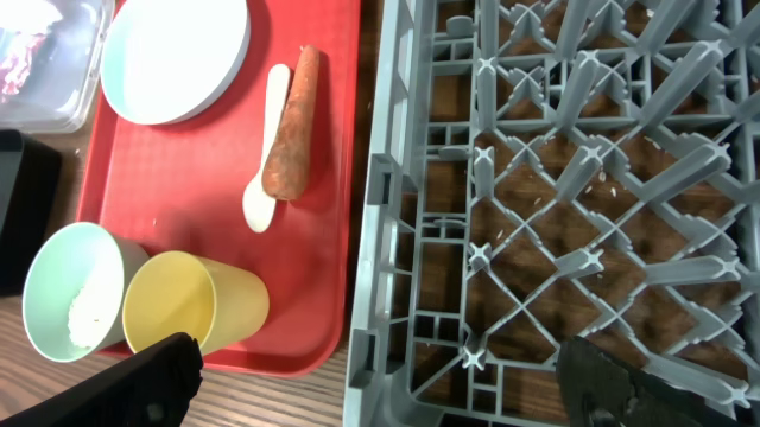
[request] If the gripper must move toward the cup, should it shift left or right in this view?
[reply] left
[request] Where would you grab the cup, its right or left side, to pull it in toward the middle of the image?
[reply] right
